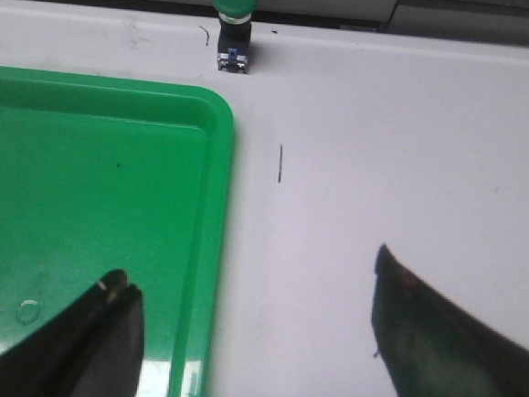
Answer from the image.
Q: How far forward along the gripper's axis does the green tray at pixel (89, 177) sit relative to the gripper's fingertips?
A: Roughly 252 mm.
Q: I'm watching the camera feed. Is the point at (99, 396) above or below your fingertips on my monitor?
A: Below.
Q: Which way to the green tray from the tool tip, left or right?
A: Left.
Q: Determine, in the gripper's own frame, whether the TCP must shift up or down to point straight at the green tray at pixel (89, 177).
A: Down.
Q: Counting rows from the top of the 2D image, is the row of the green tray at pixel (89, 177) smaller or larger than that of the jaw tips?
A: Smaller.
